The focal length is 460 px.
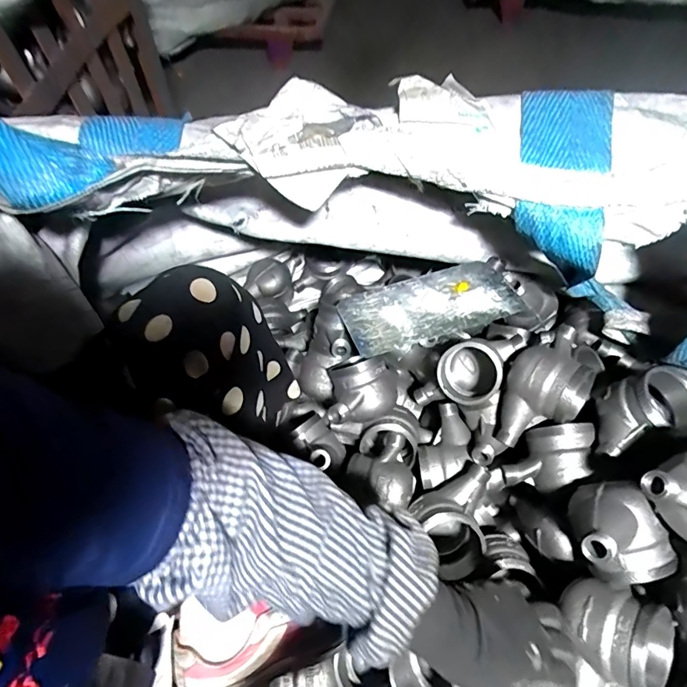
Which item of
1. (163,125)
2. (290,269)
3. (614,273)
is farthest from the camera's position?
(290,269)

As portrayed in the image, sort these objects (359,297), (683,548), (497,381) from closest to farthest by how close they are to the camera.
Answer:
(683,548) < (497,381) < (359,297)

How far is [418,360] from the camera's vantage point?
666 mm

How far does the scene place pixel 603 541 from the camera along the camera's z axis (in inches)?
15.74

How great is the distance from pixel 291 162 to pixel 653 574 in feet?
1.740

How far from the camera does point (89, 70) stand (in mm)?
742

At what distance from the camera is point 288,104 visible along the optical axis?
467 mm

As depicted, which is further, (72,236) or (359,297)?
(359,297)

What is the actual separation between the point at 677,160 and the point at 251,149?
443 mm

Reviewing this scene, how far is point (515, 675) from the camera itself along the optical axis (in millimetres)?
351

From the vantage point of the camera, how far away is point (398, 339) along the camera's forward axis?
589 mm

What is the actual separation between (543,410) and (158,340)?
16.66 inches

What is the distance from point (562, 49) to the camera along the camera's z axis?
5.756ft

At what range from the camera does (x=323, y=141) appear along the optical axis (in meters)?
0.491

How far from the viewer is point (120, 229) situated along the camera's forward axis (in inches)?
26.19

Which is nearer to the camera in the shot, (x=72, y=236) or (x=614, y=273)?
(x=72, y=236)

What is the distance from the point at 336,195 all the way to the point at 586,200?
12.17 inches

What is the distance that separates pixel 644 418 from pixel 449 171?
350 mm

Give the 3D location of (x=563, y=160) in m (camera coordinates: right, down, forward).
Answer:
(0.240, -0.199, 0.501)

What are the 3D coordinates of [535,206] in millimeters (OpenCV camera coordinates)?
(210, -151, 504)

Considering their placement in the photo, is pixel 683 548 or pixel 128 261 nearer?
pixel 683 548

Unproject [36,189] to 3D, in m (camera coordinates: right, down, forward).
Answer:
(-0.268, -0.134, 0.402)

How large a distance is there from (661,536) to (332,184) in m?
0.479
